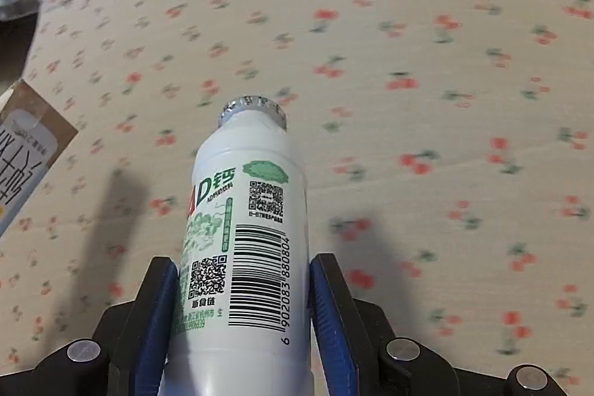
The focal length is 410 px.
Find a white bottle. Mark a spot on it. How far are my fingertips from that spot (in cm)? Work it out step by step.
Where the fingertips would meet: at (244, 260), depth ≈ 12.9 cm
White bottle: at (237, 390), depth ≈ 8.3 cm
Forward = object depth − fingertip depth = 8.3 − 12.9 = -4.6 cm
Right of the fingertips ≈ -0.2 cm
Down from the fingertips ≈ 1.9 cm
Total distance = √(forward² + right² + down²) = √((-4.6)² + (-0.2)² + 1.9²) = 5.0 cm
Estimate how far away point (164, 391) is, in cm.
9.0
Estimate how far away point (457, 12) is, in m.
0.205
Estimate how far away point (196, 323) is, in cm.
9.4
